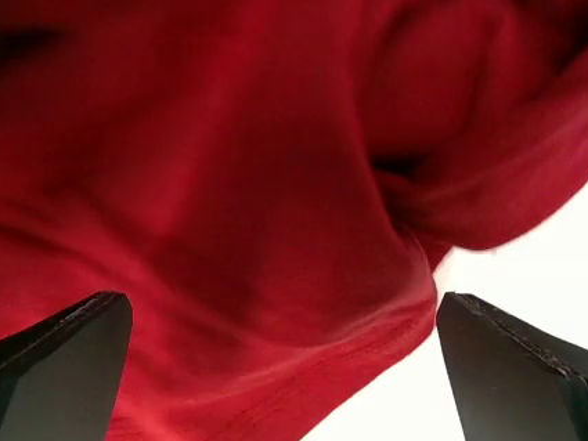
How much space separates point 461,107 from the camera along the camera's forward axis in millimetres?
174

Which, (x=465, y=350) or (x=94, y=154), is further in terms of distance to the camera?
(x=94, y=154)

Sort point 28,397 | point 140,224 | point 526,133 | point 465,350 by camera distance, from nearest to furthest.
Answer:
point 28,397 < point 465,350 < point 526,133 < point 140,224

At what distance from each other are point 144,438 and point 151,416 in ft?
0.06

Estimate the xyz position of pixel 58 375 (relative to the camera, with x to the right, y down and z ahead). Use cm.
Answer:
(-4.6, 3.0, 10.4)

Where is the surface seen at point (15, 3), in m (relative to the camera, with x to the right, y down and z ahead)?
(-0.082, -0.064, 0.158)

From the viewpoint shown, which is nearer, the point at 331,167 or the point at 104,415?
the point at 104,415

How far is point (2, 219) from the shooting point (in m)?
0.19

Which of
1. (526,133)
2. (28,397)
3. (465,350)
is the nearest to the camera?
(28,397)

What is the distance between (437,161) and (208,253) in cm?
8.0

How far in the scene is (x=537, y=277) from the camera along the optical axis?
0.20m

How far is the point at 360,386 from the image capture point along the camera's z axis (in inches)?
7.86

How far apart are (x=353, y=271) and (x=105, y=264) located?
0.09 metres

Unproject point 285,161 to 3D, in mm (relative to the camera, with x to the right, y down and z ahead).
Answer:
(-3, -19, 174)

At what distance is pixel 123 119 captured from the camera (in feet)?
0.57

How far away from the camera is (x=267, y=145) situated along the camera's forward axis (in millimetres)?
174

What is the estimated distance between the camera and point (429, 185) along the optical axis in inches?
6.73

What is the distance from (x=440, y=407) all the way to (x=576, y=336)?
0.06 m

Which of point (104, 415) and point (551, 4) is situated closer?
point (104, 415)

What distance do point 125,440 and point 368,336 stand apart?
103 mm

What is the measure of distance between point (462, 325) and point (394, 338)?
0.06 m

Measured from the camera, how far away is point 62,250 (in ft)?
0.62

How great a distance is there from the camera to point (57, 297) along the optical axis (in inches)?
7.55
